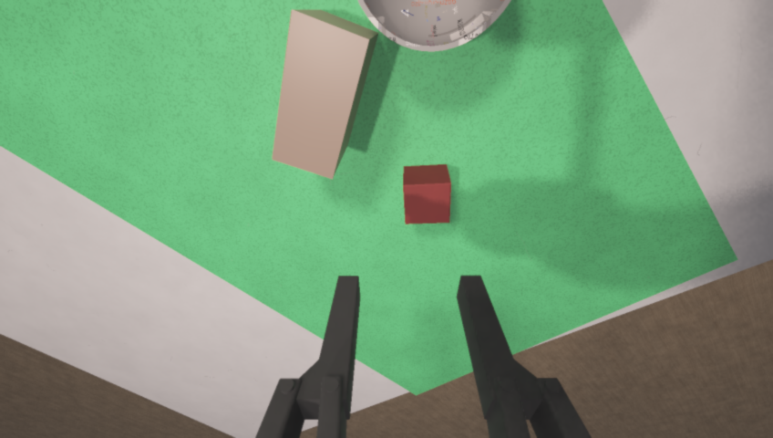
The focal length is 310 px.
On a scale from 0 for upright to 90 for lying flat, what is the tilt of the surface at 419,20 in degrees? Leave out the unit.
36

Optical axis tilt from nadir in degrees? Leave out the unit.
34

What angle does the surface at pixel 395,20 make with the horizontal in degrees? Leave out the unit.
65

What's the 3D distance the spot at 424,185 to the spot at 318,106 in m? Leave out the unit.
0.094

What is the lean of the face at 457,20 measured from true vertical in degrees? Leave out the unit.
29

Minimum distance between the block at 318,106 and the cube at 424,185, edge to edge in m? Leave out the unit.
0.049

